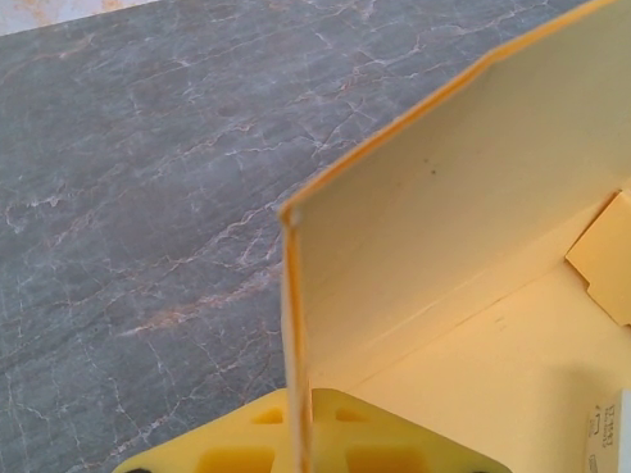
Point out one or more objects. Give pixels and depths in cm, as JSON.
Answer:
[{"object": "pale yellow panel", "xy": [503, 371], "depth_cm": 19.6}]

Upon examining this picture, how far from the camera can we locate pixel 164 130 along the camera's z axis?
0.33 meters

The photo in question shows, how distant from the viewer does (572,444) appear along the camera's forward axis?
0.18 m

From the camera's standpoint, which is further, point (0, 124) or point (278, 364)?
point (0, 124)

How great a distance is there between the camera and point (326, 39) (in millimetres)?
354

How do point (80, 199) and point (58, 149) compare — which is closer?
point (80, 199)

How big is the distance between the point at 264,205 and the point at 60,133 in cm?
17.2

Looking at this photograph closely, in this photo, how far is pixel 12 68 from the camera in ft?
1.33

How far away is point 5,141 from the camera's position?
1.143ft

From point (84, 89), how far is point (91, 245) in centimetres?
15.4

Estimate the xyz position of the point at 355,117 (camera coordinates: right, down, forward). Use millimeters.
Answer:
(24, -72, 303)

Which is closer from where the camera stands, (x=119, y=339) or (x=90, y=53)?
(x=119, y=339)

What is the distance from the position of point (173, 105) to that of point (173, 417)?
0.21 metres

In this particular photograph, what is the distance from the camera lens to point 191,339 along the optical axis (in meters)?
0.23

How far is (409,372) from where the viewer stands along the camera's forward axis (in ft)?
0.65

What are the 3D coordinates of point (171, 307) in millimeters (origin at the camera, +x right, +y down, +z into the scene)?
(-71, 35, 247)

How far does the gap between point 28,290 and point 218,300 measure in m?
0.11

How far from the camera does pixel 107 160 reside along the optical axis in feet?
1.04
